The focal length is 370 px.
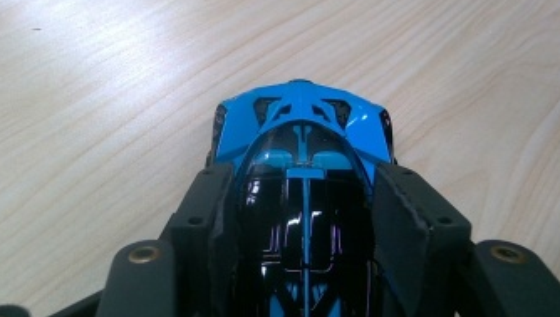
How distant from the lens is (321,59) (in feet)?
0.635

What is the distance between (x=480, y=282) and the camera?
0.203 feet

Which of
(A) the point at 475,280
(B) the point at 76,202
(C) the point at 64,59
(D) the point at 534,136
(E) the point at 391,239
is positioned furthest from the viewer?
(C) the point at 64,59

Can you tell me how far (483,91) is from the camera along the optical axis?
18.2 centimetres

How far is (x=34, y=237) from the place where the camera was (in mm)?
132

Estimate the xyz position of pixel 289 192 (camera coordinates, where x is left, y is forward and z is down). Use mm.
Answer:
(-2, 95, 9)

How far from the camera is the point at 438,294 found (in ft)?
0.235

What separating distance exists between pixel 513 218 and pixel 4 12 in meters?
0.286

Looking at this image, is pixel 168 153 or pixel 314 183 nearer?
pixel 314 183

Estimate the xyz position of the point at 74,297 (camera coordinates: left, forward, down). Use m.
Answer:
(0.070, 0.119, 0.047)

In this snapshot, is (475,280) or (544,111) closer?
(475,280)

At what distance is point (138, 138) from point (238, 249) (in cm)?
9.4

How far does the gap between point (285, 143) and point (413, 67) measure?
4.42 inches

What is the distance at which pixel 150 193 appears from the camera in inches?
5.67

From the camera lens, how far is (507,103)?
7.01 inches

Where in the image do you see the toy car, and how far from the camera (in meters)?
[300, 146], 0.111 meters

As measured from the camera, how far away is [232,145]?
0.385 ft
